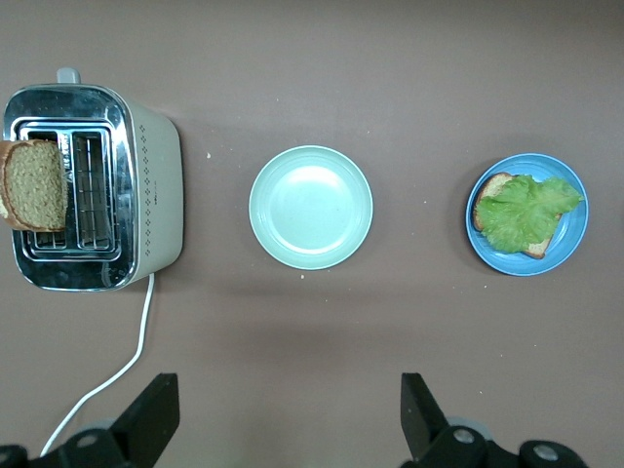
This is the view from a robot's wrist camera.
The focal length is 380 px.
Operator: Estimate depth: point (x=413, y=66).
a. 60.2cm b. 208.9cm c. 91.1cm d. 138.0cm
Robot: a.
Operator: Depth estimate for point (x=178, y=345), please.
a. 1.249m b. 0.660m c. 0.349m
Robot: b.
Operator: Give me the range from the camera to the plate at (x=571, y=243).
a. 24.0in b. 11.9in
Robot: a.
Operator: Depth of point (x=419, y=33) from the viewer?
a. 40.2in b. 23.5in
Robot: b.
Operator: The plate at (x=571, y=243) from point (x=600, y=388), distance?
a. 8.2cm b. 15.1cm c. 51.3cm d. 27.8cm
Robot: d.
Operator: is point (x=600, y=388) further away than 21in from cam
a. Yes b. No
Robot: a.
